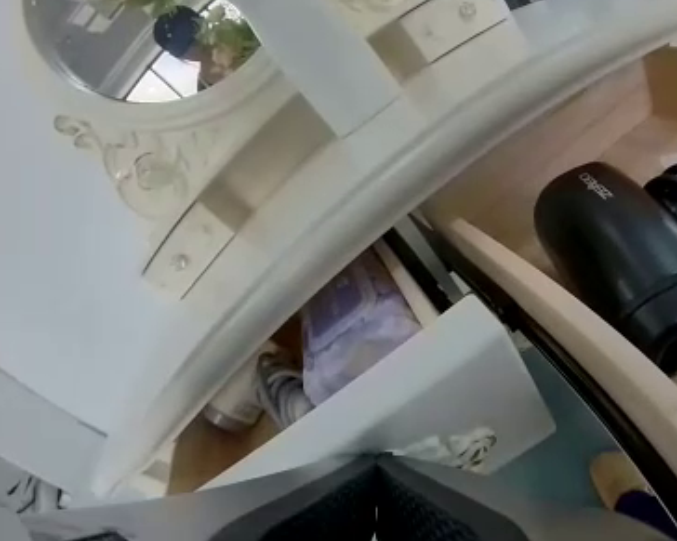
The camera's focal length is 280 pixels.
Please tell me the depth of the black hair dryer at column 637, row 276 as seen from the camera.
0.076 m
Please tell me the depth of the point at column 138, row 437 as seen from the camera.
0.190 m
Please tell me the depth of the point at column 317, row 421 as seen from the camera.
0.107 m
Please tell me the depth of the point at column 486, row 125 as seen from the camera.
0.127 m
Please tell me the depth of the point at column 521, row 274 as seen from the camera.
0.105 m
